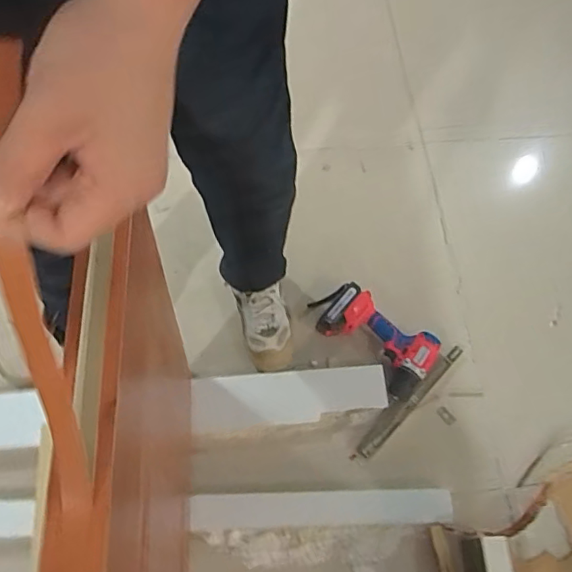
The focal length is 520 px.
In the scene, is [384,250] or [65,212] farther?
[384,250]

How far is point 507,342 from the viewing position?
1.130 metres

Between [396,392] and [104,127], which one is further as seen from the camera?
[396,392]

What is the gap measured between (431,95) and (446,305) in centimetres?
60.9

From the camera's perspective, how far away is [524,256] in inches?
47.29

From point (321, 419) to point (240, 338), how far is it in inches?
9.57

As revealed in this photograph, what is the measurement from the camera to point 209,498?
972mm

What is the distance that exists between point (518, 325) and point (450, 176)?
40.2cm

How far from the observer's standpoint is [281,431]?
3.401ft

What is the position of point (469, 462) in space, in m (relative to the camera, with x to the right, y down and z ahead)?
(0.364, 0.350, 1.021)

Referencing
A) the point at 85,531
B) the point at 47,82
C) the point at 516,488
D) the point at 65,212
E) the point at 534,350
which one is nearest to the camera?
the point at 47,82

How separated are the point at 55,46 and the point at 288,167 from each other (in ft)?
1.841

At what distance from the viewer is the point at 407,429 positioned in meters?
1.041

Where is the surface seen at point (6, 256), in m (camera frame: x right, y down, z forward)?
(-0.139, -0.015, 0.262)

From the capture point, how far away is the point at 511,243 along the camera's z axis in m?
1.222

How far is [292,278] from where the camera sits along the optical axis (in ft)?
3.828

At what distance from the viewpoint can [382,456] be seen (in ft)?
3.360

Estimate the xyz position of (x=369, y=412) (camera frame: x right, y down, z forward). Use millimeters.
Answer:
(169, 254, 1043)

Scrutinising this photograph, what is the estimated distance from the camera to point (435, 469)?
39.74 inches

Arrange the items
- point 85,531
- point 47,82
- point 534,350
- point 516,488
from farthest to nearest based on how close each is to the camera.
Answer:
point 534,350 → point 516,488 → point 85,531 → point 47,82

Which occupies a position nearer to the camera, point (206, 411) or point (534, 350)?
point (206, 411)

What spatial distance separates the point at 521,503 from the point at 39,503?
2.964 feet

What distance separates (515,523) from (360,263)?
0.611 meters
